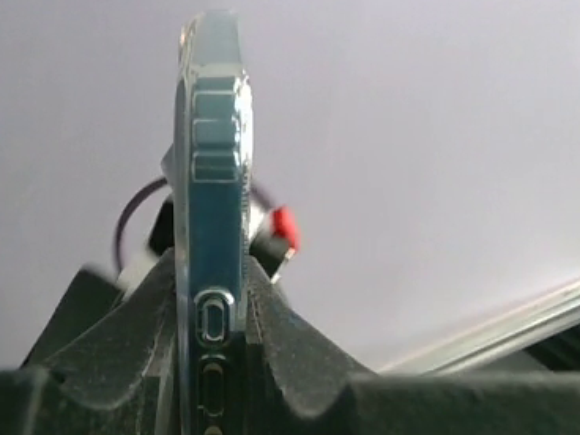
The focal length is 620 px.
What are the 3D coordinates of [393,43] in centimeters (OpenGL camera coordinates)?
(11.4, 19.5, -69.7)

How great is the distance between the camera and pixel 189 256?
3.62 inches

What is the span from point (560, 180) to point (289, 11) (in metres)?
0.44

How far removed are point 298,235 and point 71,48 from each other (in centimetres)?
33.9

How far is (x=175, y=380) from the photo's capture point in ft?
0.32

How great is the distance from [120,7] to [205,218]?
576 millimetres

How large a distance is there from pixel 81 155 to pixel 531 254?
0.62m

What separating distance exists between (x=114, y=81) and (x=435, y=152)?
15.42 inches

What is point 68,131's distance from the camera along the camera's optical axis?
629 millimetres

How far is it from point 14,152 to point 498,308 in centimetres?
67.9

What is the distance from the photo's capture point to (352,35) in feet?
2.23

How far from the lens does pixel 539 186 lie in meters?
0.85

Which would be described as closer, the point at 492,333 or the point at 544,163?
the point at 544,163

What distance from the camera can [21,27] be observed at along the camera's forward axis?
0.58m

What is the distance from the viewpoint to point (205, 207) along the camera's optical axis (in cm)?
9.0

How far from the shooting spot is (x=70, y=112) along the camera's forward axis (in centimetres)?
62.3

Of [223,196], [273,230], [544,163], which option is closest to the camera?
[223,196]

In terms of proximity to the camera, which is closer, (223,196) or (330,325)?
(223,196)

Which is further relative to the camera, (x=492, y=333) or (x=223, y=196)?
(x=492, y=333)

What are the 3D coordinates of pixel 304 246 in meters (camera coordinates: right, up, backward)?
(0.017, -0.035, -0.765)

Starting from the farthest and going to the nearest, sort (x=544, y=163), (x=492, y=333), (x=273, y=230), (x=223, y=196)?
(x=492, y=333), (x=544, y=163), (x=273, y=230), (x=223, y=196)

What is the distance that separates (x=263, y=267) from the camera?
257 millimetres

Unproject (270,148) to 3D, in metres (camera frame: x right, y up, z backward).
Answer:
(-0.023, 0.078, -0.702)
